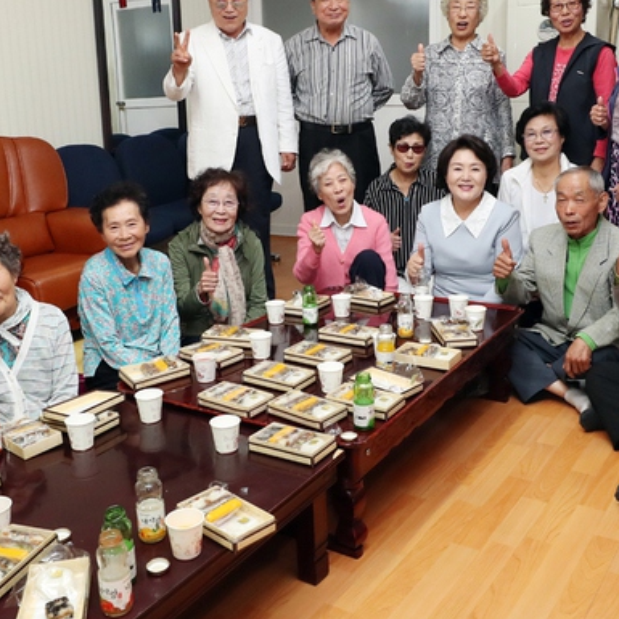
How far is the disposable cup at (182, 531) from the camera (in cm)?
156.4
